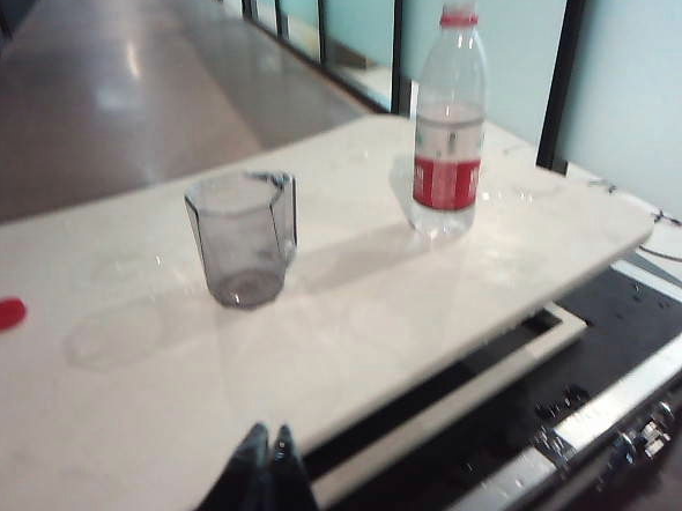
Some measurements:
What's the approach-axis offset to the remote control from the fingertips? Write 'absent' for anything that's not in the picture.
absent

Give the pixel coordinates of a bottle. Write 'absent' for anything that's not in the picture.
x=450, y=124

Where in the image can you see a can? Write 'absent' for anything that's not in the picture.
absent

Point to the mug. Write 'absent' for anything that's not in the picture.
x=244, y=237

